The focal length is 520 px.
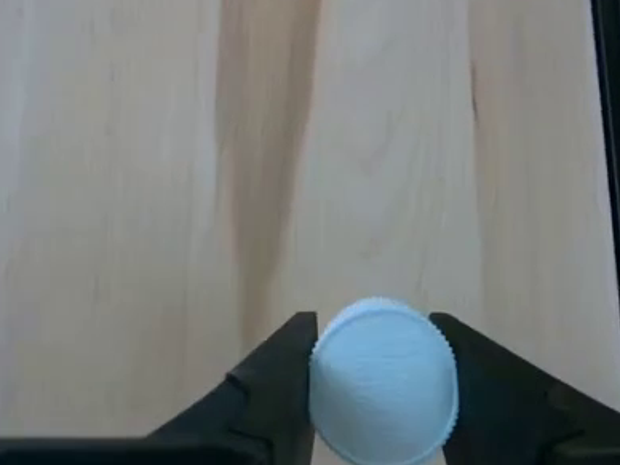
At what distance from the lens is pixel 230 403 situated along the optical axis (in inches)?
2.62

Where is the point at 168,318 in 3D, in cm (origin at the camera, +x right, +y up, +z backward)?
(-3.8, -2.3, -13.9)

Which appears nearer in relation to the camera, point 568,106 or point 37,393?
point 37,393

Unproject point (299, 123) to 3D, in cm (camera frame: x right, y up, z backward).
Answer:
(-0.3, 3.2, -15.7)

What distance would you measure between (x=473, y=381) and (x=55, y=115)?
5.00 inches

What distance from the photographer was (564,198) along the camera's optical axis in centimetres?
17.0

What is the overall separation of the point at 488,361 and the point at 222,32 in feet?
0.41

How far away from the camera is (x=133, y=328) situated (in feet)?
0.45

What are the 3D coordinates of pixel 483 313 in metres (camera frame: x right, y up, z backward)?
(0.054, -0.025, -0.157)

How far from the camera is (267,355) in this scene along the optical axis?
0.08m

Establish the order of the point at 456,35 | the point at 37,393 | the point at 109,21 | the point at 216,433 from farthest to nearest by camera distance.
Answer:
1. the point at 456,35
2. the point at 109,21
3. the point at 37,393
4. the point at 216,433

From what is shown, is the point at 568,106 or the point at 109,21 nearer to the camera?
the point at 109,21

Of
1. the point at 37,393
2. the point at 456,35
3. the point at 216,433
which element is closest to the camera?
the point at 216,433

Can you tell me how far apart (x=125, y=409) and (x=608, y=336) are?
149mm

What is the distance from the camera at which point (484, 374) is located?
0.07 m

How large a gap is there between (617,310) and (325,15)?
5.35 inches

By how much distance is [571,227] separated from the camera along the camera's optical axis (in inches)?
6.63

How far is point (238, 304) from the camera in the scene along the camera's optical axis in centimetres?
14.4

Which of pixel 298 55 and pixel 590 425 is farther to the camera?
pixel 298 55

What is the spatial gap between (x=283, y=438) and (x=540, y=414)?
3.2 centimetres

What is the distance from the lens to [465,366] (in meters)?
0.08

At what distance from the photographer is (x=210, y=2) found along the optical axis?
0.518 ft

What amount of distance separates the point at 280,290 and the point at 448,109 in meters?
0.08
